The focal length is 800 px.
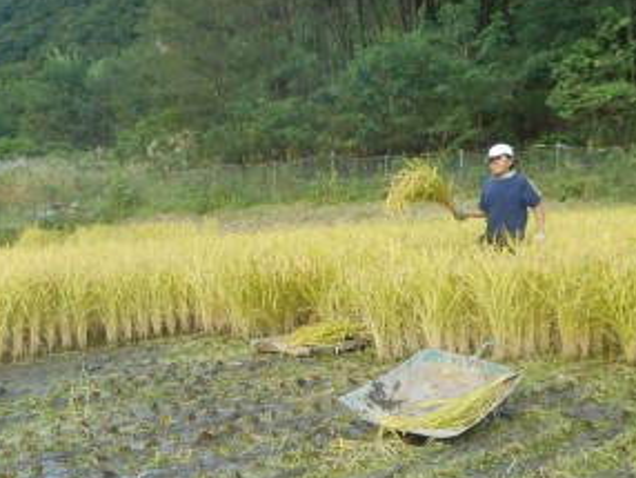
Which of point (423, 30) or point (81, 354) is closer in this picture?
point (81, 354)

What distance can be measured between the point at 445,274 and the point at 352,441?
7.10 ft

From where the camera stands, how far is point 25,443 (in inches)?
171

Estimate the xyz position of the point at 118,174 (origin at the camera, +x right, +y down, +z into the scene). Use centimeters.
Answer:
(-573, -183, 2286)

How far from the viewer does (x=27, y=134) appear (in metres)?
42.8

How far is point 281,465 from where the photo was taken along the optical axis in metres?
3.76

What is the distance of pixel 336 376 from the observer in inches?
218

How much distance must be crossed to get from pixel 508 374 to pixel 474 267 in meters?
1.74

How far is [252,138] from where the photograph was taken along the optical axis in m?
26.7

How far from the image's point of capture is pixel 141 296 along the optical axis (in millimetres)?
7452

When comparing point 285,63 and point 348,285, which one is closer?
point 348,285

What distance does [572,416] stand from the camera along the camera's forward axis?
4314 mm

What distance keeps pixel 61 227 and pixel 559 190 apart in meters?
10.2

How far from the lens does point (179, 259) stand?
805 centimetres

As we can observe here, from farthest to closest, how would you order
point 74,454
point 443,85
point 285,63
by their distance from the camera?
point 285,63
point 443,85
point 74,454

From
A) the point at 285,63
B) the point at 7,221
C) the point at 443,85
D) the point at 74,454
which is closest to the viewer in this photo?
the point at 74,454

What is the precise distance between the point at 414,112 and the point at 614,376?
731 inches

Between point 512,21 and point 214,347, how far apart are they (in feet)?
71.7

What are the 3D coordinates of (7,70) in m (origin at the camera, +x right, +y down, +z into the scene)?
(-19.85, -10.74, 50.88)

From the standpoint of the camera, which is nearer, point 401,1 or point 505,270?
point 505,270

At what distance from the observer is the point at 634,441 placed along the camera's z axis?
384 centimetres

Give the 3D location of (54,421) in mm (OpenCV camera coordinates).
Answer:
(-1624, 1121, 4747)

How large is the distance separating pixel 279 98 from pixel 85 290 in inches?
893
